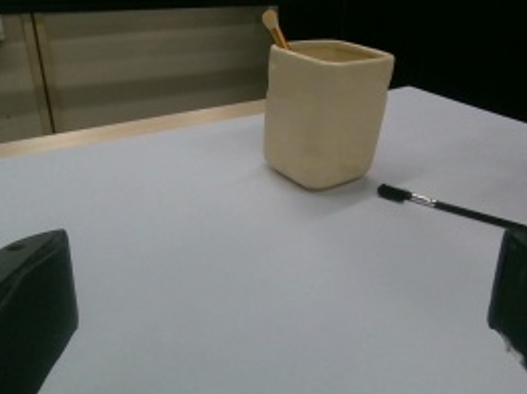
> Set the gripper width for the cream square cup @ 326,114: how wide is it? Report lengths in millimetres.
99 mm.
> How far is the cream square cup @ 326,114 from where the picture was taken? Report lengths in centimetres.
33.9 cm.
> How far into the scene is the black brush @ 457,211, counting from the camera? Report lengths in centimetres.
35.9 cm.
